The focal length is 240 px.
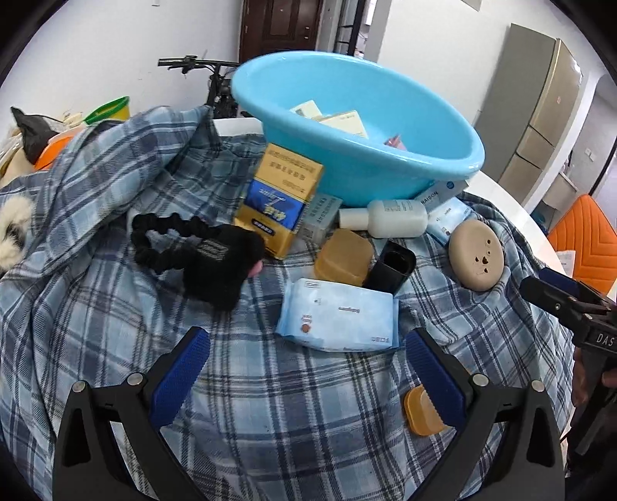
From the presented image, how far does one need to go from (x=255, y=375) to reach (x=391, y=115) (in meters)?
0.412

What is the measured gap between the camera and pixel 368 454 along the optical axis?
4.62 inches

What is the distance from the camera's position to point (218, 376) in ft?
0.465

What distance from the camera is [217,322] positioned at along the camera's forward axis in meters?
0.166

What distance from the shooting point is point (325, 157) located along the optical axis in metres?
0.188

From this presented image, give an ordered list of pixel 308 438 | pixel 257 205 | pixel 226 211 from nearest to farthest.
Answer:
pixel 308 438 → pixel 257 205 → pixel 226 211

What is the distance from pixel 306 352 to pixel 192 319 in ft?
0.297

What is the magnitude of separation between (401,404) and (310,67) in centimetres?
43.5

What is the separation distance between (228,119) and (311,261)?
1.308ft

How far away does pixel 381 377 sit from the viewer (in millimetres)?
157

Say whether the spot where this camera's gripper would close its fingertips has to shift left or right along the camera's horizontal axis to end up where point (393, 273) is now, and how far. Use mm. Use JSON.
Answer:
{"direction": "right", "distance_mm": 64}

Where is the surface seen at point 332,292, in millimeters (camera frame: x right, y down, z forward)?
(17, 22, 162)

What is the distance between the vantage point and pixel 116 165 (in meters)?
0.129

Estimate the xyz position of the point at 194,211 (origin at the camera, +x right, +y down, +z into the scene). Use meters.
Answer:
(-0.107, -0.046, 0.202)

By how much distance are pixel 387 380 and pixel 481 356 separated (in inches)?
4.38

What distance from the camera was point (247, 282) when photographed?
185mm

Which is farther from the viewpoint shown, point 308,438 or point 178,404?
point 308,438

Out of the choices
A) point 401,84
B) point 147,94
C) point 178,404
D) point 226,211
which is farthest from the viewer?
point 147,94

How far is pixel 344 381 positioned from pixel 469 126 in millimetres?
333

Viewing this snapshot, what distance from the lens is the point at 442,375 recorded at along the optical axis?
0.071 meters

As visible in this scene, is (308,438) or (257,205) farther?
(257,205)

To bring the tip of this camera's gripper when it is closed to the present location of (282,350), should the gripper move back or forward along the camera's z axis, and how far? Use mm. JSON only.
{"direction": "forward", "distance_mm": 30}

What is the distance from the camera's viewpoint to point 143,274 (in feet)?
0.452

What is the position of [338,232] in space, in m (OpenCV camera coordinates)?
(0.027, -0.024, 0.206)

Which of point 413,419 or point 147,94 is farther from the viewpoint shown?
point 147,94

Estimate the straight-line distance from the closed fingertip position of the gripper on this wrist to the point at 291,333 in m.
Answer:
0.022

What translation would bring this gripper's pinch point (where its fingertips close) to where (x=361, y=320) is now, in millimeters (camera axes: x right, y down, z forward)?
(37, 7, 28)
